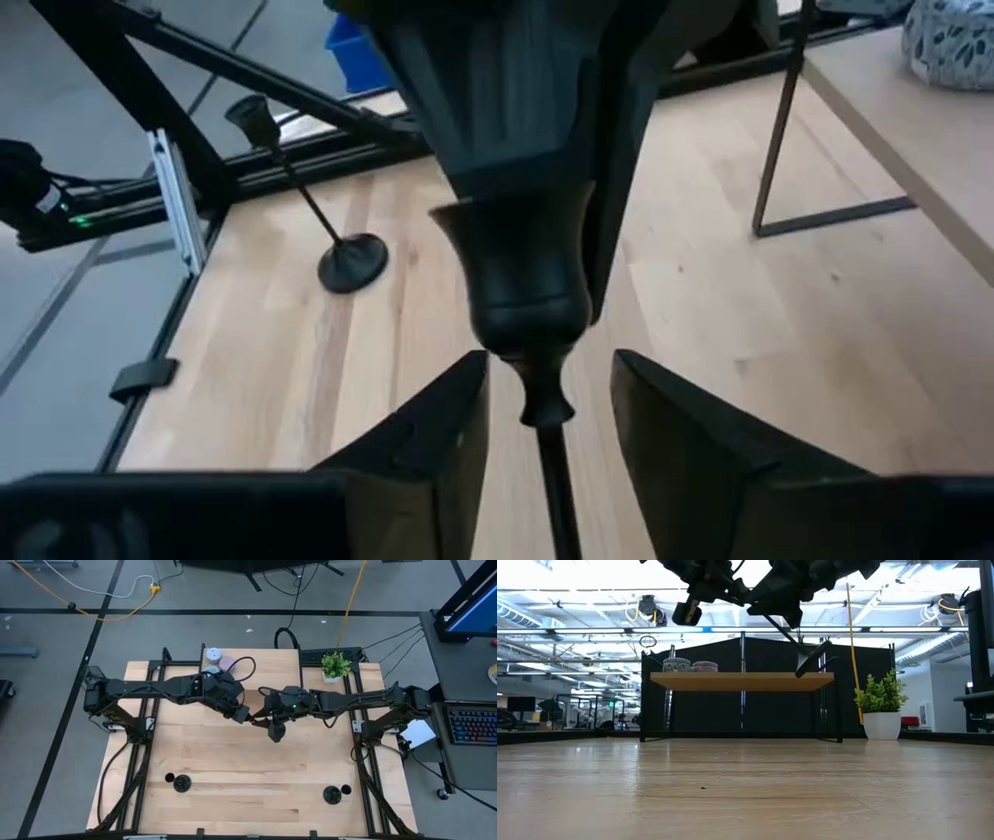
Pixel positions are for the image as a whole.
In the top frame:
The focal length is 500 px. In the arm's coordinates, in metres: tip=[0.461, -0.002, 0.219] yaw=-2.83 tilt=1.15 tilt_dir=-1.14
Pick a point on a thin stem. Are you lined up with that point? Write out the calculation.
Thin stem: at (547, 466)
Going straight down, the gripper lands at: (546, 366)
Error right in the image: about -0.002 m
Error up in the image: about -0.020 m
Image right, in the arm's axes = (cos(yaw), sin(yaw)) = (cos(-2.83), sin(-2.83)) = (-0.952, -0.307)
Image up, in the arm's axes = (-sin(yaw), cos(yaw)) = (0.307, -0.952)
Move = error right * image right + error up * image up = -0.002 * (-0.952, -0.307) + (-0.020) * (0.307, -0.952) = (-0.004, 0.020) m
Goal = tip + move = (0.461, -0.002) + (-0.004, 0.020) = (0.457, 0.018) m
Distance to move = sqrt((-0.004)^2 + 0.020^2) = 0.02040 m
Lined up (within 0.02 m)? 0.02040 >= 0.02, so no
